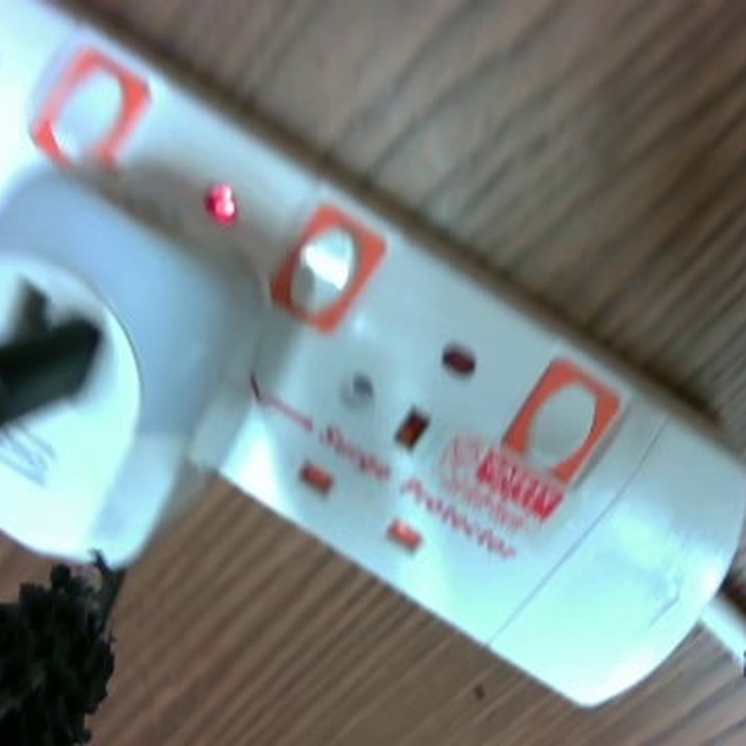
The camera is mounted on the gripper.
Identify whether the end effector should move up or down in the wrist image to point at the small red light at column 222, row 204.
up

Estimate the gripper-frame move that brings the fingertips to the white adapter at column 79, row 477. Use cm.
left 6.0, up 0.9 and forward 2.1

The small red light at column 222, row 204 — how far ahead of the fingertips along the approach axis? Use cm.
5.8

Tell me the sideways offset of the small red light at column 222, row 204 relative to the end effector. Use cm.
left 4.2

